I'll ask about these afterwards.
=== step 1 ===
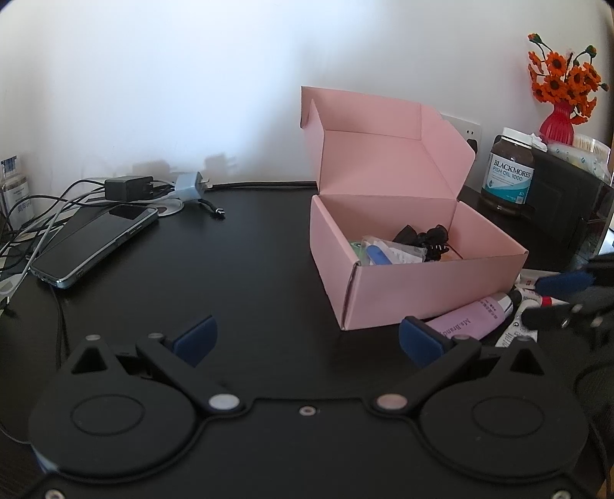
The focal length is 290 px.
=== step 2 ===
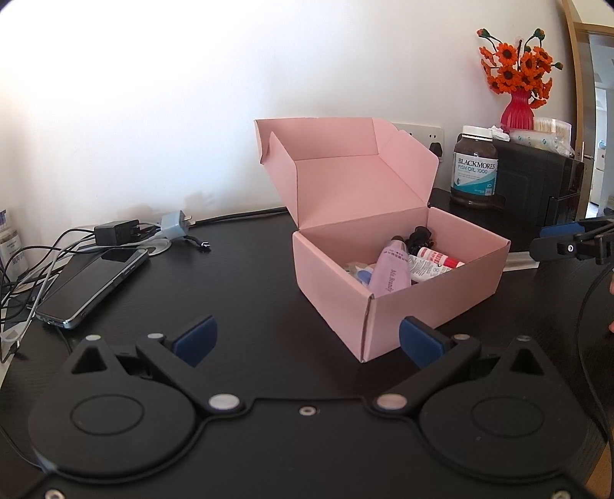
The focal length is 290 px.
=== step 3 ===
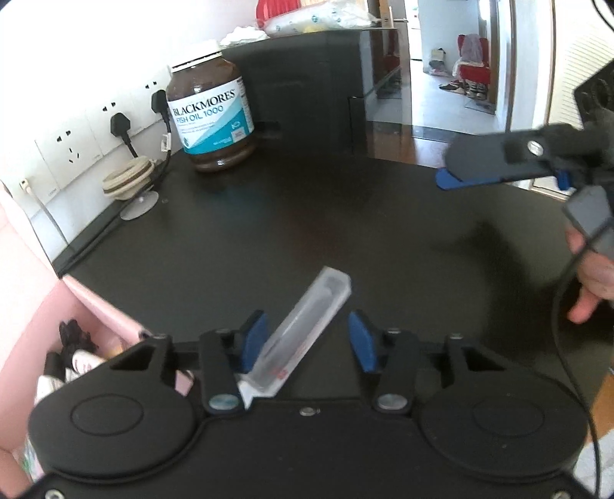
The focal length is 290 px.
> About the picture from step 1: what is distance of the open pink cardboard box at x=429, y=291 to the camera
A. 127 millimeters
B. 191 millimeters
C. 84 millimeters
B
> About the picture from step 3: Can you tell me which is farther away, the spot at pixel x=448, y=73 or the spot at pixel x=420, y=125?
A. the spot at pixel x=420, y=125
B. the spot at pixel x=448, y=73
B
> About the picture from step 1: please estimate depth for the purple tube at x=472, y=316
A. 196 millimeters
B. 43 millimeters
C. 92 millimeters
A
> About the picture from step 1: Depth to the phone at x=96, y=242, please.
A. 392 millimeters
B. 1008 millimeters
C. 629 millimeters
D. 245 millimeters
D
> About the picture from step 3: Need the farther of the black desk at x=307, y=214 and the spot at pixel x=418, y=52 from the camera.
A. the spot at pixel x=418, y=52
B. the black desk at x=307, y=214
A
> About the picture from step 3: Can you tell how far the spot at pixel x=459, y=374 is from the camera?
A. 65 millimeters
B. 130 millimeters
A
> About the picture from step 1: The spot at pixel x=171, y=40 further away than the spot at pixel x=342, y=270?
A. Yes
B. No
A
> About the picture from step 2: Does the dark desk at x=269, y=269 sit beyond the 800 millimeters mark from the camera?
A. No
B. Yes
A
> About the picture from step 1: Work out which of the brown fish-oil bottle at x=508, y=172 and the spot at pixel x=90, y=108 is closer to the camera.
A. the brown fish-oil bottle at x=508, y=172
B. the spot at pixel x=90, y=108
B
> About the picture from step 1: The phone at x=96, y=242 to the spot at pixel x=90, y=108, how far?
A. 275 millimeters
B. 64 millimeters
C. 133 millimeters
A
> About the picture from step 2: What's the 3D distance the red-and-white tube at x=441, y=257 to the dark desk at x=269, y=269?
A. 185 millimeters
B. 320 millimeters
A
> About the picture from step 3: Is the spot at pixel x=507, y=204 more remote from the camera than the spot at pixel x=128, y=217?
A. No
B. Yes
A
